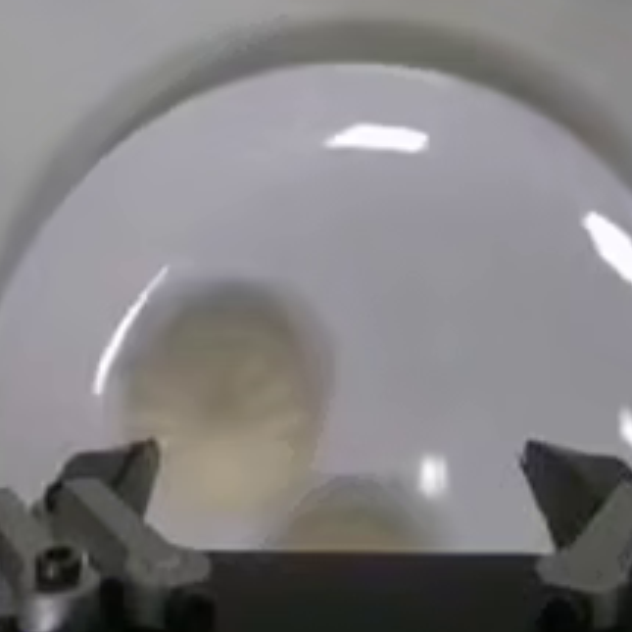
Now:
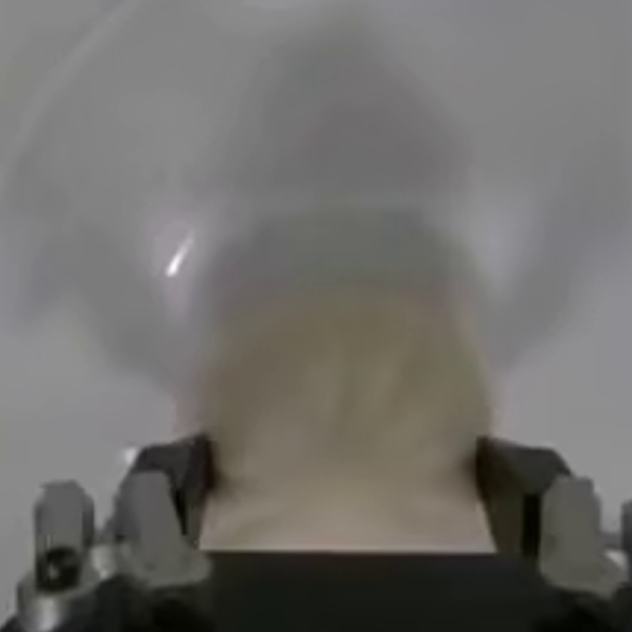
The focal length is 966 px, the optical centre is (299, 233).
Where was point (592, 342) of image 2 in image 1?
[394, 374]
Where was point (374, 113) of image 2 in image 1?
[272, 220]
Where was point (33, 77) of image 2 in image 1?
[67, 177]
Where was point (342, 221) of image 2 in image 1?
[246, 284]
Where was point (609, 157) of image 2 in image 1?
[415, 261]
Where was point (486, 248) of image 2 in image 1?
[334, 309]
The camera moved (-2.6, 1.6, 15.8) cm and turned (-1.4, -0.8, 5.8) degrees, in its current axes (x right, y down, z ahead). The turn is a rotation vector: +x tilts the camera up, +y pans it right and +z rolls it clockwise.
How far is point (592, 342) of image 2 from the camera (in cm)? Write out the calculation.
In image 1: (394, 374)
Lens distortion: small
Without the rotation = (394, 374) rotated by (1.4, 0.8, -5.8) degrees = (420, 339)
Disparity in x = 420 - 592 = -172 px
Pixels from centre = 420 - 299 = 121 px
Depth = (focal length × move right - pixels from centre × move ahead) / disparity = (966 × (-2.6) - 121 × 15.8) / (-172) = (-2511.6 - 1911.8) / (-172) = -4423.4 / (-172) = 25.7 cm
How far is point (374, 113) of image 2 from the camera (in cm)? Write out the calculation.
In image 1: (272, 220)
Lens distortion: small
Without the rotation = (272, 220) rotated by (1.4, 0.8, -5.8) degrees = (283, 199)
Disparity in x = 283 - 374 = -91 px
Pixels from centre = 283 - 299 = -16 px
Depth = (focal length × move right - pixels from centre × move ahead) / disparity = (966 × (-2.6) - (-16) × 15.8) / (-91) = (-2511.6 - (-252.8)) / (-91) = -2258.8 / (-91) = 24.8 cm
